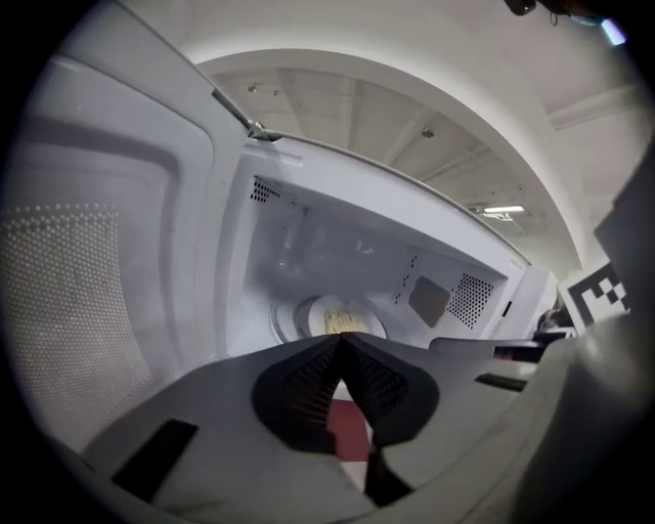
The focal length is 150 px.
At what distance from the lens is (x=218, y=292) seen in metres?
0.105

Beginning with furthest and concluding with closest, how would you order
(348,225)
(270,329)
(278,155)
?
(348,225) → (270,329) → (278,155)

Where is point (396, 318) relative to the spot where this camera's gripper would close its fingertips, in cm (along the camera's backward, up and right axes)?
(-21.7, -8.6, 13.4)

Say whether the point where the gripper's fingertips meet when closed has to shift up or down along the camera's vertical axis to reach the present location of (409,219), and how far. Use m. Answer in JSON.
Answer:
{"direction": "up", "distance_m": 0.082}

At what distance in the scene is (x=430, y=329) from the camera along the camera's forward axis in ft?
0.724

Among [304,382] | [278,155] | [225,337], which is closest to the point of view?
[304,382]

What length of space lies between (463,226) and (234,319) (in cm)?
23.4

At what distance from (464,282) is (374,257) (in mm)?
210

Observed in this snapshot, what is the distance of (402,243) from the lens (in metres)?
0.361

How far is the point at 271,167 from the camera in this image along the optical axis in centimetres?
9.5

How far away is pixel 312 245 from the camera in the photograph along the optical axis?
1.189ft

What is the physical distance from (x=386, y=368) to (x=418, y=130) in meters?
2.945

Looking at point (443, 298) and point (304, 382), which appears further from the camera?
point (443, 298)

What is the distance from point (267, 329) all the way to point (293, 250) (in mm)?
198

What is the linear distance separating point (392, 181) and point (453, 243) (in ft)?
0.240

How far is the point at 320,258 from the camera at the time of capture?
37.0 centimetres

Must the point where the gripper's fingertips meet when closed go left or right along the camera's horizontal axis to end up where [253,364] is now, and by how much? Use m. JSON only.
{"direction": "left", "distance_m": 0.045}

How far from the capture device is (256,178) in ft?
0.329

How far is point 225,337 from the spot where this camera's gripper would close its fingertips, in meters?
0.117

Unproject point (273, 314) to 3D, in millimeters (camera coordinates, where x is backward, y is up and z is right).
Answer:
(-214, -85, -91)

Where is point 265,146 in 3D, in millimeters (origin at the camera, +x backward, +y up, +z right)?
(-91, 80, -49)

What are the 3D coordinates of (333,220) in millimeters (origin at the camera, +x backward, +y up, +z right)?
(-350, 87, -3)

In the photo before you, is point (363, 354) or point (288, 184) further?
point (288, 184)

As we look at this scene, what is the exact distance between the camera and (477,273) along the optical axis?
16.8 cm

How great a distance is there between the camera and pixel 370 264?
376mm

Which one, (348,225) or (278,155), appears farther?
(348,225)

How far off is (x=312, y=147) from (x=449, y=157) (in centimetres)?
326.4
